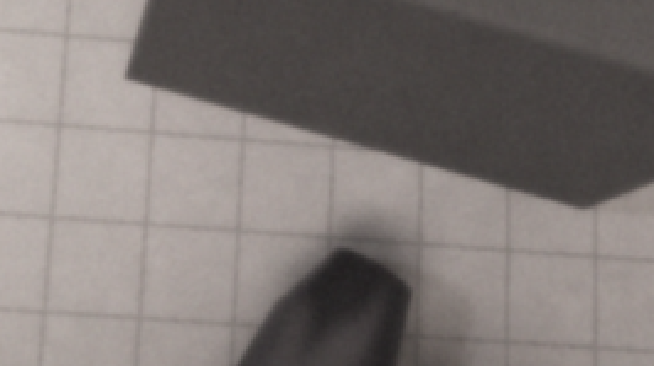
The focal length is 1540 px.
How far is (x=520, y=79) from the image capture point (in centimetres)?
11.0

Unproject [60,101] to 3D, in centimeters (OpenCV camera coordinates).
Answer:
(-2.4, -0.7, 13.7)

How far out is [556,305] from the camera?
0.143 m

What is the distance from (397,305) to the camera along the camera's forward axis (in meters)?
0.130

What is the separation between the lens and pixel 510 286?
14.2 cm

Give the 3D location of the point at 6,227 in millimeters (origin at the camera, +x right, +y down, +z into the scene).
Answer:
(-28, 4, 134)

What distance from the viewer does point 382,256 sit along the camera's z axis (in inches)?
5.53

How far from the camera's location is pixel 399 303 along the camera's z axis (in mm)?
130

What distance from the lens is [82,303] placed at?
0.442 feet

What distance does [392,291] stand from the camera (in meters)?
0.130

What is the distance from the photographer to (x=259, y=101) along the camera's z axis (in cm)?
13.4
